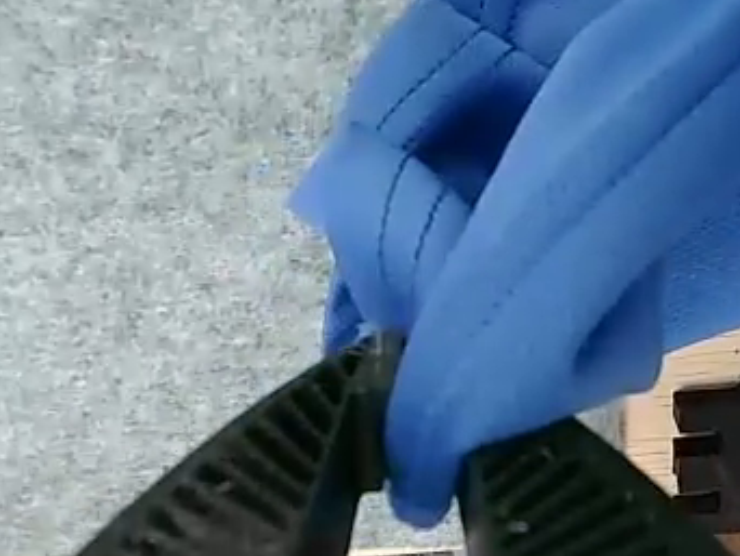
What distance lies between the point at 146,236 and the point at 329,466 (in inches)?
4.81

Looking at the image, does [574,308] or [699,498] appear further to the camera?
[699,498]

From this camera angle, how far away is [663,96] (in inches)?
4.16

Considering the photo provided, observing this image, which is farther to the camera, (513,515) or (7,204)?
(7,204)

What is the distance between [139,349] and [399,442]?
127mm

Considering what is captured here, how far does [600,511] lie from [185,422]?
0.518 ft

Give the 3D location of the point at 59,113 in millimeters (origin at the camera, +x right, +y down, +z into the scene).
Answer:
(-63, -34, 207)

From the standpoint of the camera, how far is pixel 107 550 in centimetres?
9.6

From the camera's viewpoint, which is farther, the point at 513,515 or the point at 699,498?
the point at 699,498

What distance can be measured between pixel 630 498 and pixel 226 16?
13.1 centimetres

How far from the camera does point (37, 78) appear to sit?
204mm

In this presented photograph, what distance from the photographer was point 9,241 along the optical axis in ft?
0.73

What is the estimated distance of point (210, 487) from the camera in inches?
4.08

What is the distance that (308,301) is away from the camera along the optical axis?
0.22 meters

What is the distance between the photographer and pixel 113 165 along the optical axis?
0.21m

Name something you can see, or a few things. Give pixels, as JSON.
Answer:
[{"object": "blue shirt", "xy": [699, 141]}]

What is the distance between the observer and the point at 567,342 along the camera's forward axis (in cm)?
11.2

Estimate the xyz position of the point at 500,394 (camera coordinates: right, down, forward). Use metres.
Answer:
(0.015, 0.013, 0.113)
